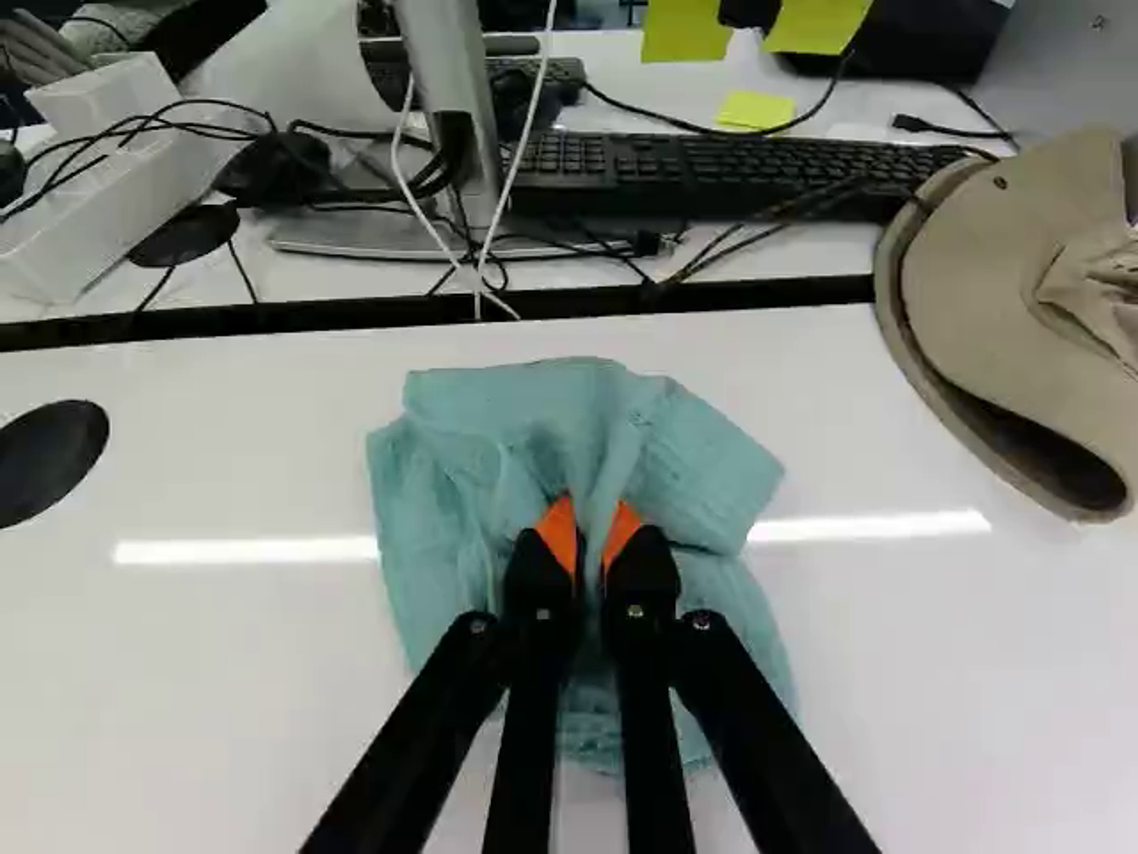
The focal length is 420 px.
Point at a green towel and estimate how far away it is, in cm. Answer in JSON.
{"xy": [491, 443], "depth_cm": 18.5}
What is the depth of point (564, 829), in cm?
15.4
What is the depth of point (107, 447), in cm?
24.1
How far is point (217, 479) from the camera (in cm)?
23.1
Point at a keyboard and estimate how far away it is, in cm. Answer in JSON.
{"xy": [626, 177], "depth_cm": 33.2}
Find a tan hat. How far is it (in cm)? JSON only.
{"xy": [1005, 276], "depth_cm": 29.5}
